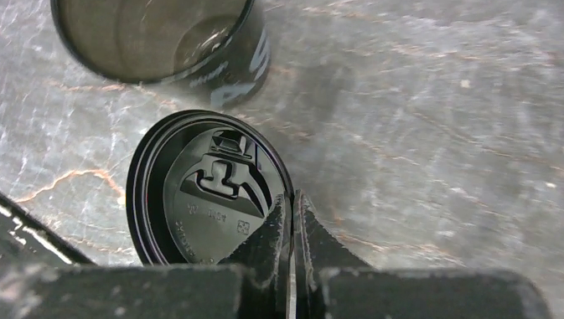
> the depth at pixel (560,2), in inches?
9.0 in.
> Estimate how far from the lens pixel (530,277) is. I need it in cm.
20.2 cm.
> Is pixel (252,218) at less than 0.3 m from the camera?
Yes.
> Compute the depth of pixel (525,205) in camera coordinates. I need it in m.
0.209 m.
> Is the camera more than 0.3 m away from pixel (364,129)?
No.
